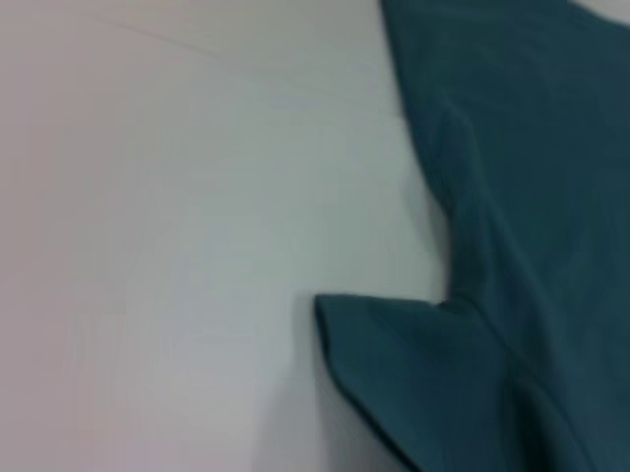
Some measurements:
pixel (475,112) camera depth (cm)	43.6
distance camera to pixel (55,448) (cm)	19.3
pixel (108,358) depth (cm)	21.7
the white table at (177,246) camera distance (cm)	25.8
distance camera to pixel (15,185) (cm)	24.3
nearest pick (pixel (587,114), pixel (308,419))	pixel (308,419)
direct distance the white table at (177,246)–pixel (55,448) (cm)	9.4
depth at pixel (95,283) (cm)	23.2
